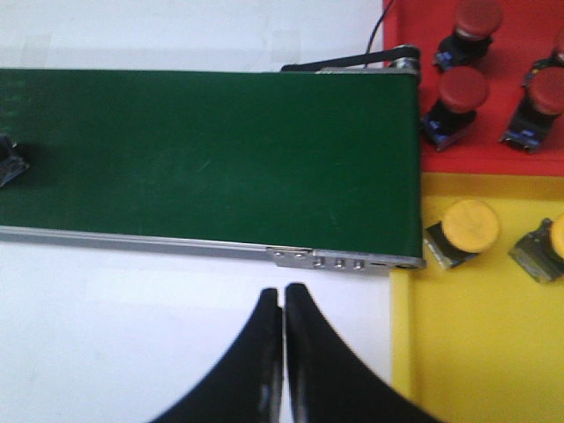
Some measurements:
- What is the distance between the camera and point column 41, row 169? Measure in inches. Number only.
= 13.9
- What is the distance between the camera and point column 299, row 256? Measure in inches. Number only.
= 12.7
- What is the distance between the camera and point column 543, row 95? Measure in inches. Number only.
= 12.7
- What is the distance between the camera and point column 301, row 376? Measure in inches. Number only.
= 3.1
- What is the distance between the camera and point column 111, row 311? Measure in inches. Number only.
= 15.1
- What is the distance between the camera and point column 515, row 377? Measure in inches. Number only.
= 13.1
